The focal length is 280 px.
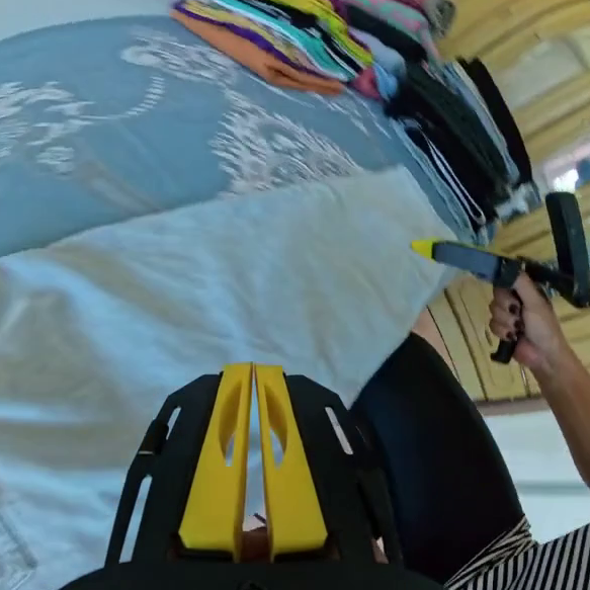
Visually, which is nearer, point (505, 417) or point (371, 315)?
point (371, 315)

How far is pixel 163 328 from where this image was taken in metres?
0.288

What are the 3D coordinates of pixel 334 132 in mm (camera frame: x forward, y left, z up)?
(746, -117, 455)

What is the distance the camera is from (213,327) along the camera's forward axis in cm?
31.8

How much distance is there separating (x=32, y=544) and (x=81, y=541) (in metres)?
0.055

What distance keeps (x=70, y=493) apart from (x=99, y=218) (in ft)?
1.095

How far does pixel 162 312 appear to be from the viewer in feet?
0.968

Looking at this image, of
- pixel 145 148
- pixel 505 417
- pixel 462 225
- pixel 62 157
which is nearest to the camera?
pixel 62 157

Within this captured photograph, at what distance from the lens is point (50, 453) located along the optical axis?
0.171 metres

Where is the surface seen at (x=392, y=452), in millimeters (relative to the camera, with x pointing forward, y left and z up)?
(423, -176, -257)

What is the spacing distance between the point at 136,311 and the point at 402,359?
42.4cm

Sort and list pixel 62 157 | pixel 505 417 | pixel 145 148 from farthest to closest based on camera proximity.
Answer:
pixel 505 417
pixel 145 148
pixel 62 157

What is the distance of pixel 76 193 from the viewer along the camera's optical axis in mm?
320

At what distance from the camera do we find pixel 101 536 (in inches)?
6.33

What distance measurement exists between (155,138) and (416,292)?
1.915ft

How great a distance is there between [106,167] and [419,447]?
0.657 meters

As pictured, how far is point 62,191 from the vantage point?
31.0 cm

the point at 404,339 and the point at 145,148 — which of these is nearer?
the point at 145,148

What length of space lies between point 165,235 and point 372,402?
0.420 meters

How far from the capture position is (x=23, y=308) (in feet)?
0.693

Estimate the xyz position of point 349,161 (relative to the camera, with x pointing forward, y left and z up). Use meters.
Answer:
(0.707, -0.143, 0.345)

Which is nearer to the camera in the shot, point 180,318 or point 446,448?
point 180,318

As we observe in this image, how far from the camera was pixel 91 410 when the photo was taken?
0.700ft
